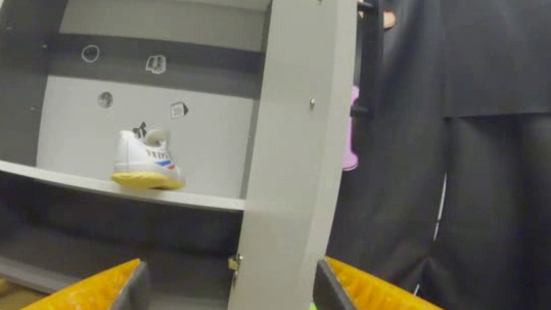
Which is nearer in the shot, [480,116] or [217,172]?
[217,172]

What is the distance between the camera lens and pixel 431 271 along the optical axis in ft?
3.670

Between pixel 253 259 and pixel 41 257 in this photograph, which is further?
pixel 41 257

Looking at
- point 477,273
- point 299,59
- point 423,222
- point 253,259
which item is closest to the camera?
point 299,59

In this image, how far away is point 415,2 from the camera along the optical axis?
113.2 cm

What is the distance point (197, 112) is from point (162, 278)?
0.412 metres

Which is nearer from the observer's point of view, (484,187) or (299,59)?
(299,59)

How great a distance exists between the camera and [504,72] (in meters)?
0.878

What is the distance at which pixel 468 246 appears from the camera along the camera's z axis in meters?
0.989

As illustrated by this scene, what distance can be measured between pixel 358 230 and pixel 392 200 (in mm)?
173

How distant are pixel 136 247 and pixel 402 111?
989mm

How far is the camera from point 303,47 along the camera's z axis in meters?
0.284

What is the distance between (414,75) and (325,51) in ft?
3.466

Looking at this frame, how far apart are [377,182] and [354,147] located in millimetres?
165

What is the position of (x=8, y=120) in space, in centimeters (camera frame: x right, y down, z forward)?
(-51.9, -7.2, 48.4)

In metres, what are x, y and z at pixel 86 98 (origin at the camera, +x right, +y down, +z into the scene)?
(-0.436, -0.146, 0.659)

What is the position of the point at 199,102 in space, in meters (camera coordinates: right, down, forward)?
(-0.169, -0.133, 0.715)

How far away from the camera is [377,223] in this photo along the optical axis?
3.685 feet

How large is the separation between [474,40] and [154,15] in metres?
1.083

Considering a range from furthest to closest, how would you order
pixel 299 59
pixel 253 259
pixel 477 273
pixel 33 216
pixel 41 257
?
pixel 477 273 > pixel 33 216 > pixel 41 257 > pixel 253 259 > pixel 299 59

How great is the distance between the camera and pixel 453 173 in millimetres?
1103

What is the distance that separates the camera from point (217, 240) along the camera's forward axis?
0.707 metres

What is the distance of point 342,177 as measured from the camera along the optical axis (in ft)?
3.627
